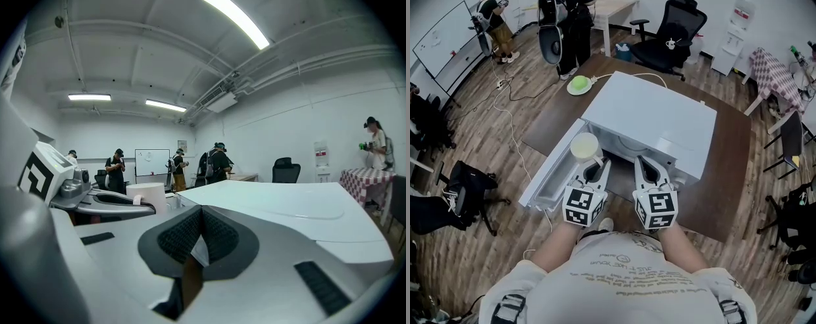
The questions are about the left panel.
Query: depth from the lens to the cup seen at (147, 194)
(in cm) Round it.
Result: 15 centimeters.
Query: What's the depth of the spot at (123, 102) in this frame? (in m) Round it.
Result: 2.45 meters.
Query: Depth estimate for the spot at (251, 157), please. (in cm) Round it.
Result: 253 centimeters.
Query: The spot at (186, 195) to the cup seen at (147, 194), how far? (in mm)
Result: 154 millimeters.
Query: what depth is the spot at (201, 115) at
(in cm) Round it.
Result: 405 centimeters.
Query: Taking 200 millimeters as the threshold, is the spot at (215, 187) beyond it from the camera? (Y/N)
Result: Y.
